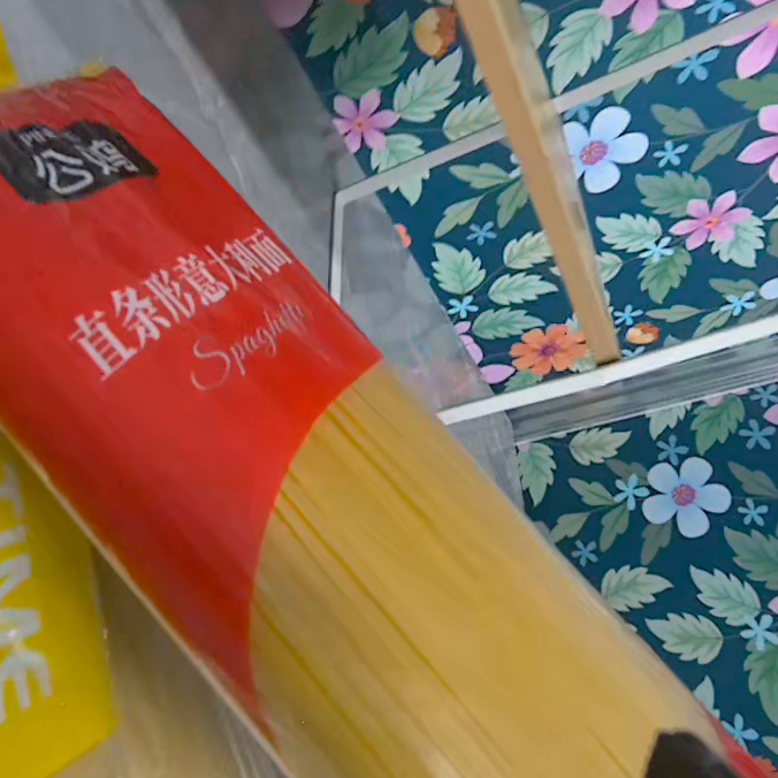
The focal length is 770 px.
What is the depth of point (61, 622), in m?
0.188
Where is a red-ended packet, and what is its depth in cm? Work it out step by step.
Location: (460, 707)
Edge pixels: (168, 622), (418, 405)
Size in the image = sqrt((418 - 168)^2 + (622 - 405)^2) = 331 px
True size ≈ 7.2 cm
Distance = focal length * true size / size in the image = 770 * 7.2 / 331 = 16.7 cm
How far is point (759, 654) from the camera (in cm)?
75.0
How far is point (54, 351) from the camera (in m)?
0.161
